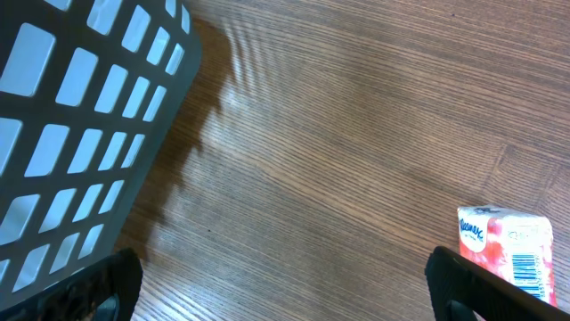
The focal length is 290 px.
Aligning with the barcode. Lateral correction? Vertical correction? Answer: right by 135 mm and down by 54 mm
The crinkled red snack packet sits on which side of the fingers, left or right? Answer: right
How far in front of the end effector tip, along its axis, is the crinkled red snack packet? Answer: 57 mm
